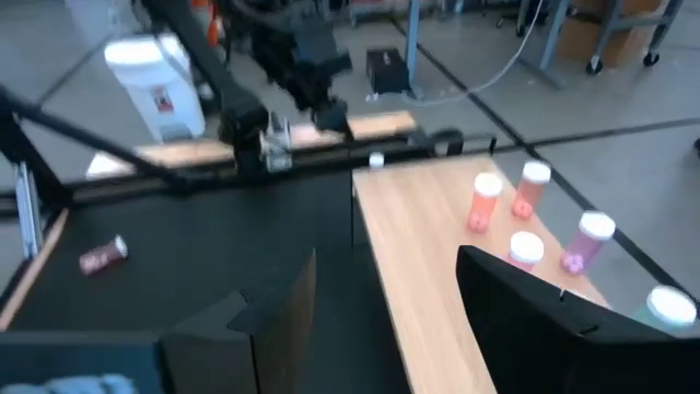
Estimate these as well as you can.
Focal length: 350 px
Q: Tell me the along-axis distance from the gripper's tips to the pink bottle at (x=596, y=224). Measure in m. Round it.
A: About 0.19 m along the axis.
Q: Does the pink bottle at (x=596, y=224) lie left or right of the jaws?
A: Right!
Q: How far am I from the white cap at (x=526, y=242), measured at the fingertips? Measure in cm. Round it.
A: My estimate: 24 cm.
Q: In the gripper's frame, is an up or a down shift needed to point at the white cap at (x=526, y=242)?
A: In the gripper's own frame, pointing straight at the white cap at (x=526, y=242) requires the gripper to move down.
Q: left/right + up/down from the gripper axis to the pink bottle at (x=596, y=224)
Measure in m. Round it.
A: It's 0.21 m to the right and 0.08 m down.
